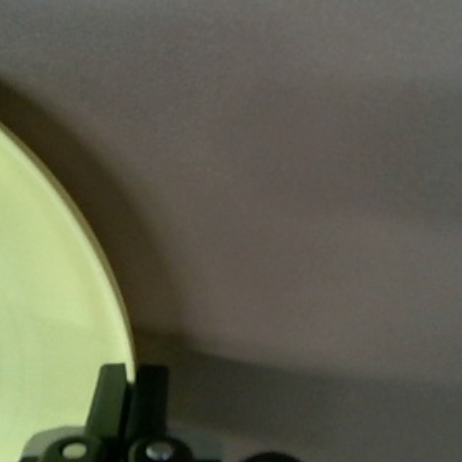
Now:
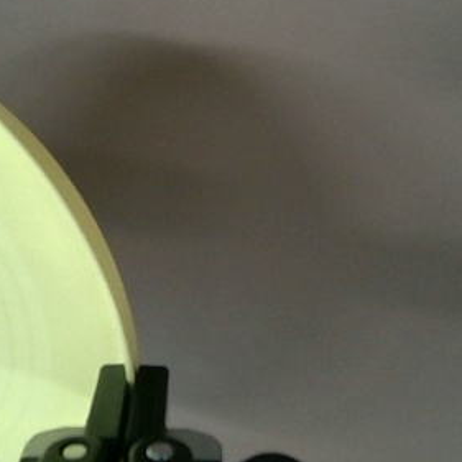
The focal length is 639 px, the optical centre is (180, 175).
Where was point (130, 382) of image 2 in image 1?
on the gripper
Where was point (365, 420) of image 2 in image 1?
out of view
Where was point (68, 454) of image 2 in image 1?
on the gripper
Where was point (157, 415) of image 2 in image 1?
on the gripper
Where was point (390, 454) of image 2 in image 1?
out of view
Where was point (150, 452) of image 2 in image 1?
on the gripper
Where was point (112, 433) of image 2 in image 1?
on the gripper
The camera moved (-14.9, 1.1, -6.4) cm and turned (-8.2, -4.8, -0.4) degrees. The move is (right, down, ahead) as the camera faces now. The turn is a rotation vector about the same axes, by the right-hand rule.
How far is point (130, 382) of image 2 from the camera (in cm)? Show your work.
In image 1: it moves with the camera, so can't triangulate
Depth ≈ 14.8 cm
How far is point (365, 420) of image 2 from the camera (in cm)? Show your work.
In image 1: out of view, so can't triangulate
Depth ≈ 30.7 cm
